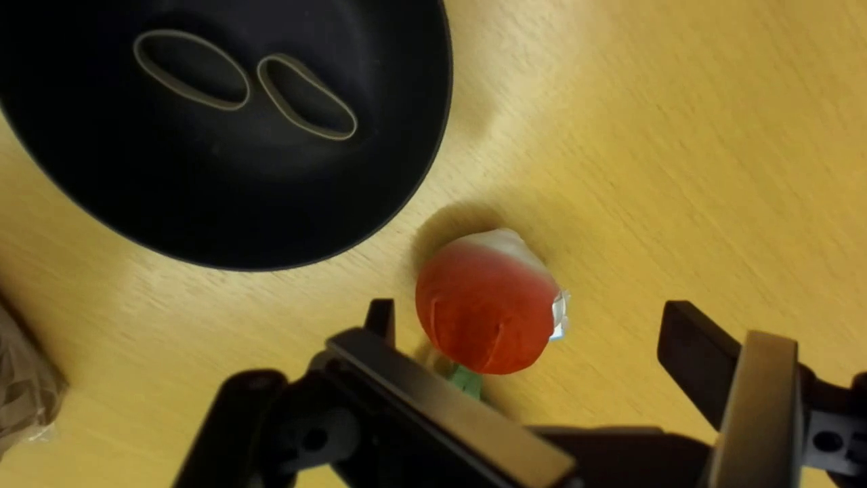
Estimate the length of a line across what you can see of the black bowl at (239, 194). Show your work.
Real span ~ 16.3 cm
Opposite edges: (17, 134), (442, 134)
Apparent span = 442 - 17 = 425 px
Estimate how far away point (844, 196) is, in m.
0.308
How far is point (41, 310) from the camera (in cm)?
29.2
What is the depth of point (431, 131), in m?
0.213
